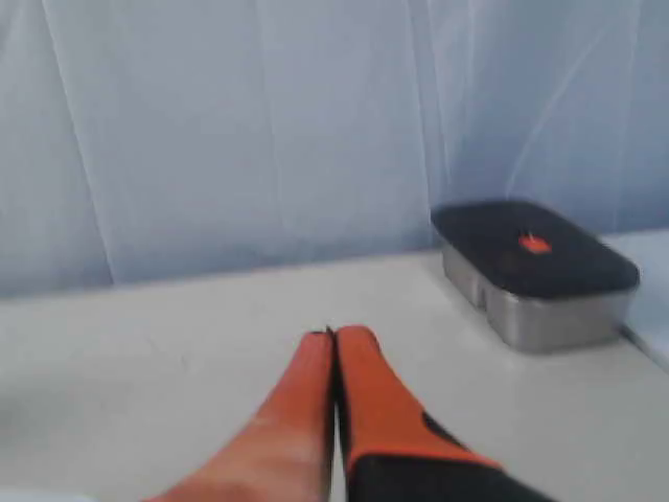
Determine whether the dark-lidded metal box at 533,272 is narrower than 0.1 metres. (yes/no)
no
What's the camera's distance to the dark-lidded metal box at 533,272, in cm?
51.0 centimetres
